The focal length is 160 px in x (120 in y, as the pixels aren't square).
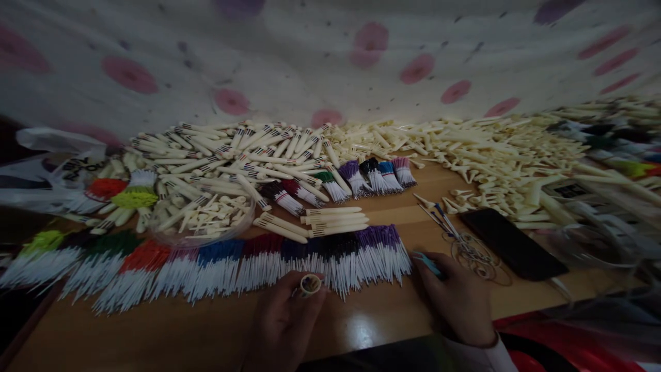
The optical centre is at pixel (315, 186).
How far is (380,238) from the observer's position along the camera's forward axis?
0.30 meters

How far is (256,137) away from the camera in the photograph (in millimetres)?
412

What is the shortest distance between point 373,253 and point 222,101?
541 millimetres

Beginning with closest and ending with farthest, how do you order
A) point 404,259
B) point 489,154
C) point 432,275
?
1. point 432,275
2. point 404,259
3. point 489,154

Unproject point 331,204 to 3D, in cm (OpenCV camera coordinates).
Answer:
(3.5, 5.4, 36.8)

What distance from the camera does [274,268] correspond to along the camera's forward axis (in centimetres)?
27.8

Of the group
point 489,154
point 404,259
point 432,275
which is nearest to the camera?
point 432,275

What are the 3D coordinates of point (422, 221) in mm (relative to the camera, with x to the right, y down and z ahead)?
(221, 97, 337)

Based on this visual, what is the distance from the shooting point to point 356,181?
37.0 cm

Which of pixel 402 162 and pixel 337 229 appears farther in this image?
pixel 402 162

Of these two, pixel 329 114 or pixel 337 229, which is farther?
pixel 329 114

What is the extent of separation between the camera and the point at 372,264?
0.915 feet

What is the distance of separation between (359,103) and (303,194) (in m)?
0.38

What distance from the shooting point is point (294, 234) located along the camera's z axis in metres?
0.31

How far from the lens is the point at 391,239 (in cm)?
30.0

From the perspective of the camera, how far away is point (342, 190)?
1.174 ft

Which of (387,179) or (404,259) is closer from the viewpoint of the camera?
(404,259)

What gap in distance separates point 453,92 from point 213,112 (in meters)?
0.67

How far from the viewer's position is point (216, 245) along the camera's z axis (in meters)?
0.30

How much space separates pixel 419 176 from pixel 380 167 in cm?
12.8

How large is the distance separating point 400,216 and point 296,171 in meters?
0.26

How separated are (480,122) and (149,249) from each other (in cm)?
103.1

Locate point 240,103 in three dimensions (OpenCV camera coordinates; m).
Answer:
(-0.184, -0.269, 0.397)
